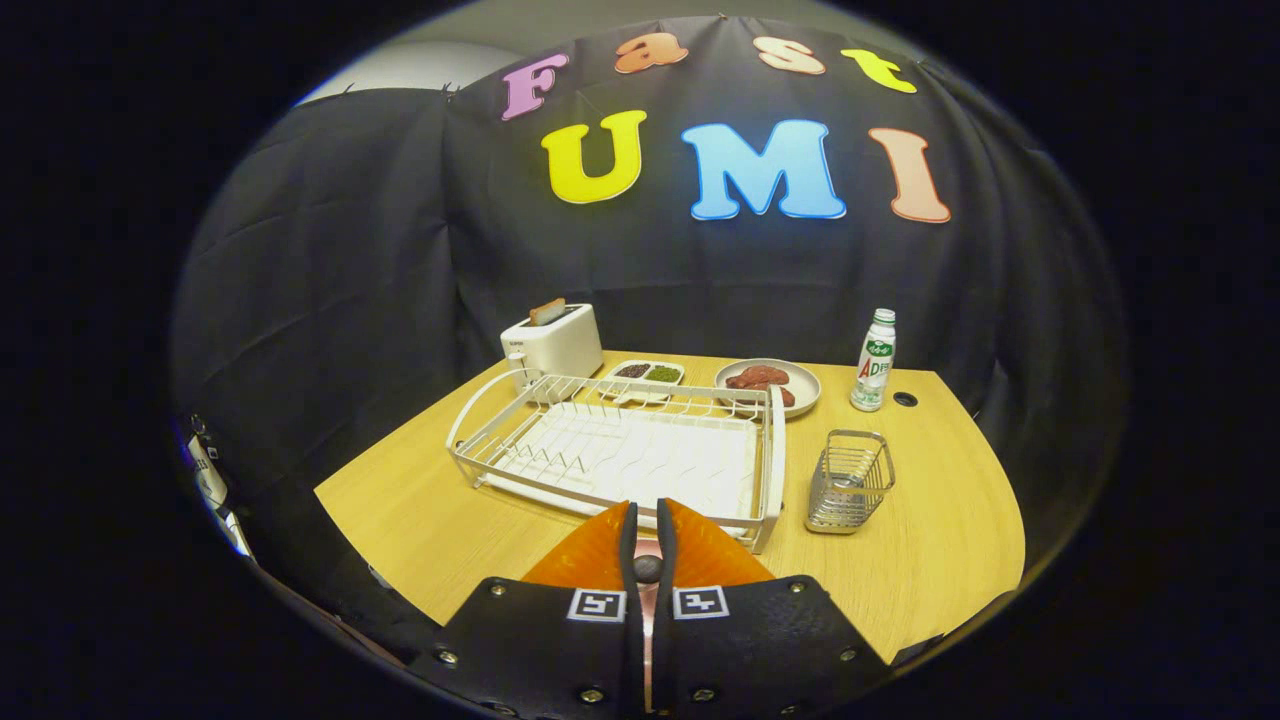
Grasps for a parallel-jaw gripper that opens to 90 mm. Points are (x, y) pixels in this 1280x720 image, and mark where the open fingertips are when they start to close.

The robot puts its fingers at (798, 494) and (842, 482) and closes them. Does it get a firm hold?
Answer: Yes

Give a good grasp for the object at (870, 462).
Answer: [[814, 458], [871, 448]]

